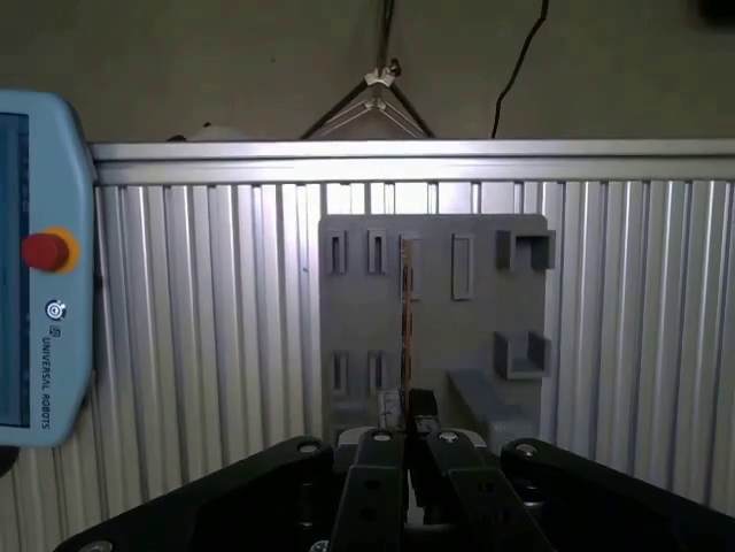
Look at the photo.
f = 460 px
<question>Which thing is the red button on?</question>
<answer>The red button is on the light blue Universal Robots control pendant.</answer>
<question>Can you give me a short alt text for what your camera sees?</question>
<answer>A robot gripper holds a thin, upright board over a grey plate with slots, with a blue robot control pendant off to the left.</answer>
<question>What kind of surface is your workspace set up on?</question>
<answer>A ribbed, silvery metal table</answer>
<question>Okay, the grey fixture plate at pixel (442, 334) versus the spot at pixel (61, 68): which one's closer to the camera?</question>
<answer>the grey fixture plate at pixel (442, 334)</answer>
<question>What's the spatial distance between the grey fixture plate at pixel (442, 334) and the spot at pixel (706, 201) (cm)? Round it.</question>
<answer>28 centimeters</answer>
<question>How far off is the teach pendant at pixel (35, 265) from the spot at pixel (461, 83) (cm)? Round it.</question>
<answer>107 centimeters</answer>
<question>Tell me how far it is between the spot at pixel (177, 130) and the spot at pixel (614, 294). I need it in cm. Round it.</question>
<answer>108 centimeters</answer>
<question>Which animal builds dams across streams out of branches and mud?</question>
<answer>The beaver</answer>
